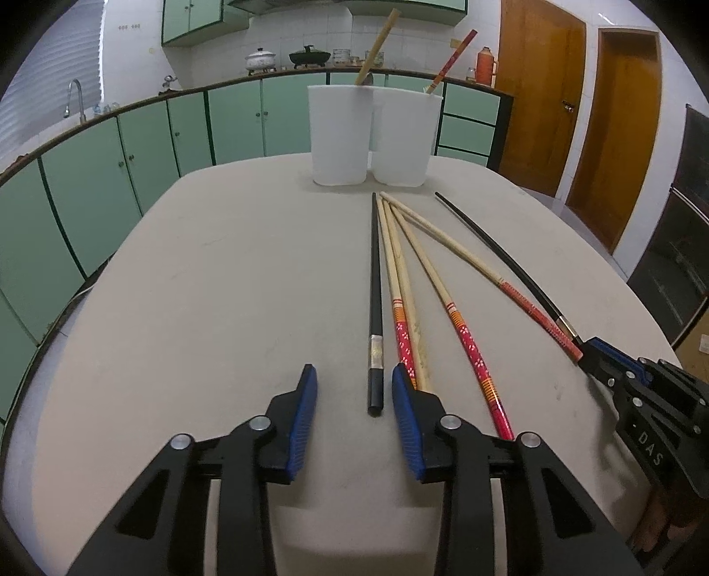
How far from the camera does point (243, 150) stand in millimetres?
1642

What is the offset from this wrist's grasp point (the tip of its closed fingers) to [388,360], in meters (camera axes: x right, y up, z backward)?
(0.018, 0.005, -0.006)

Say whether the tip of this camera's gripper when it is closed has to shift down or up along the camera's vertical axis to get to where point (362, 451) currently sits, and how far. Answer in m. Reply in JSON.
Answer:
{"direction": "down", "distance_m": 0.028}

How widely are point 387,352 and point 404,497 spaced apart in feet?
0.242

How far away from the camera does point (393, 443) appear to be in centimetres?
10.5

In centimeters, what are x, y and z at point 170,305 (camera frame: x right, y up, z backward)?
(-12.5, -0.3, -15.5)

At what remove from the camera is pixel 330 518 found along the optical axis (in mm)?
80

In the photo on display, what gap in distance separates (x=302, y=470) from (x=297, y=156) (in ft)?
1.415

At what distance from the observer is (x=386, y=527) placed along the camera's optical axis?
78 mm

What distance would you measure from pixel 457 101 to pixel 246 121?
140.3 centimetres

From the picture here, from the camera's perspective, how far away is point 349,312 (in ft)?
0.520

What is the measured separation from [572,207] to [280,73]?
2.636 metres

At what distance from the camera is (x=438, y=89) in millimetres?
1204

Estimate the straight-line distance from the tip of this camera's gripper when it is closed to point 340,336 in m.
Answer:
0.024

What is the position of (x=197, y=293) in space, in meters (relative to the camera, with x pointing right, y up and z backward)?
(-0.107, 0.005, -0.164)

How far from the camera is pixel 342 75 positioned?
1224mm

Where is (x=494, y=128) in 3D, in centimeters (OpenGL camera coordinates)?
(89.7, 110.3, -129.8)

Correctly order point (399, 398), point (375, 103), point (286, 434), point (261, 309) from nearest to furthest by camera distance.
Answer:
1. point (286, 434)
2. point (399, 398)
3. point (261, 309)
4. point (375, 103)

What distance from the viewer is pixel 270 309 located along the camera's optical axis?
0.516ft

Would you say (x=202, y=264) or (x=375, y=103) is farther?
(x=375, y=103)

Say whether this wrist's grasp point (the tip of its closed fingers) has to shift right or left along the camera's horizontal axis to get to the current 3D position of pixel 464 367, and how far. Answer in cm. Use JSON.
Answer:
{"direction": "right", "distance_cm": 5.9}

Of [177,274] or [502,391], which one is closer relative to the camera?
[502,391]

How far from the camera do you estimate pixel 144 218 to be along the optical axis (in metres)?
0.253

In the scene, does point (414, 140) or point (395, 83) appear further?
point (395, 83)

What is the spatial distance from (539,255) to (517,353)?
0.461 feet

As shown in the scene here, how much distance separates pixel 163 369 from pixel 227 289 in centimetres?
6.9

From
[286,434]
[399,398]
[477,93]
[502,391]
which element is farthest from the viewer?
[477,93]
